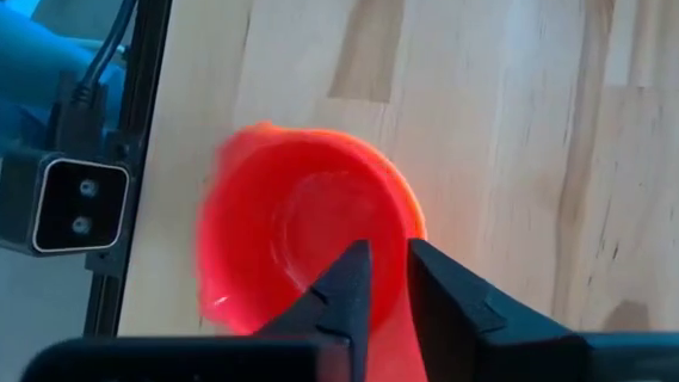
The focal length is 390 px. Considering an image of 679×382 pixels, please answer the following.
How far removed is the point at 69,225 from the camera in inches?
7.29

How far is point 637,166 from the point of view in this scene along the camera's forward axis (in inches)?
6.33

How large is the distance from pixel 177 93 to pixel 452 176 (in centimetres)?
15.8

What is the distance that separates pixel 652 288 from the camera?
15.7 centimetres

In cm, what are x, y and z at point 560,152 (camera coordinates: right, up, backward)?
(10.0, 1.7, -16.9)

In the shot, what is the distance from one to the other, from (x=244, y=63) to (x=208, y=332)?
0.477ft

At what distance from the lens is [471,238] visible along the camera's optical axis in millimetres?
177

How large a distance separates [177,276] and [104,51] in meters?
0.13

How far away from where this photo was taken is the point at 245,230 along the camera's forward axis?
0.532 feet

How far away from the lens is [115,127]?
219 millimetres

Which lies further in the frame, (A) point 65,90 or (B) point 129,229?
(B) point 129,229

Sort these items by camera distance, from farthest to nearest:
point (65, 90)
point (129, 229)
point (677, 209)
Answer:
point (129, 229)
point (65, 90)
point (677, 209)

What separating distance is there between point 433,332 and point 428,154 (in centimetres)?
11.6

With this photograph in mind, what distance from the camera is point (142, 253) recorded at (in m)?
0.22

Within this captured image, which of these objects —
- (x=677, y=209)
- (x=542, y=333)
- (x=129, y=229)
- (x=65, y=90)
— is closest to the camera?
(x=542, y=333)

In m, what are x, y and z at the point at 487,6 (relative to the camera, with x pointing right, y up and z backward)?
(0.071, 0.088, -0.180)

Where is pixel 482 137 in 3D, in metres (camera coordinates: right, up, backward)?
(0.067, 0.025, -0.178)

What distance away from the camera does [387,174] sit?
0.14 m

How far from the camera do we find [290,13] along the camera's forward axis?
205 mm

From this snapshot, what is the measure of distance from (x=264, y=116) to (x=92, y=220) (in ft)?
0.33

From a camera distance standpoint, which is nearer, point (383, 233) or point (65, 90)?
point (383, 233)

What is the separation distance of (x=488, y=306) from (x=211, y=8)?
0.714 feet
